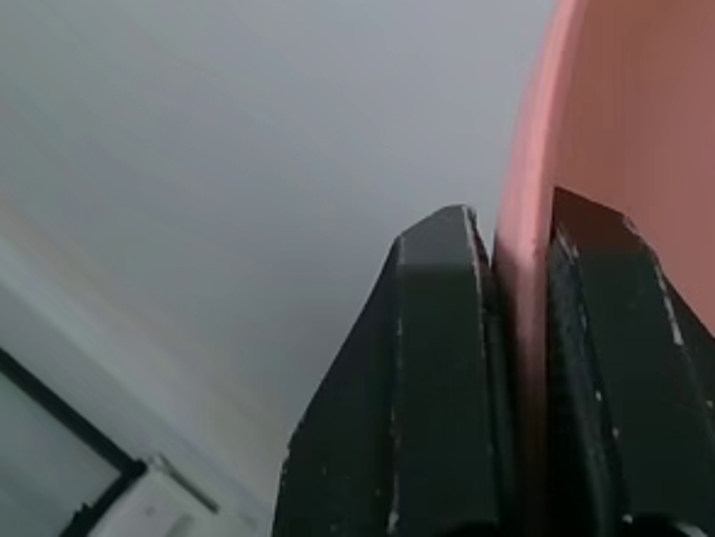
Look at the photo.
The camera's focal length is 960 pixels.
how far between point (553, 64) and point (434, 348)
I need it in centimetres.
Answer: 3.6
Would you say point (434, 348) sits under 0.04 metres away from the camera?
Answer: no
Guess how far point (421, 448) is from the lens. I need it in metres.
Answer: 0.064
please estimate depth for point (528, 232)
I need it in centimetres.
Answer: 8.1
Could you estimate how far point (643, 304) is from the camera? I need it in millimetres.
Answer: 72
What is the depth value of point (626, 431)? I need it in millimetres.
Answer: 64
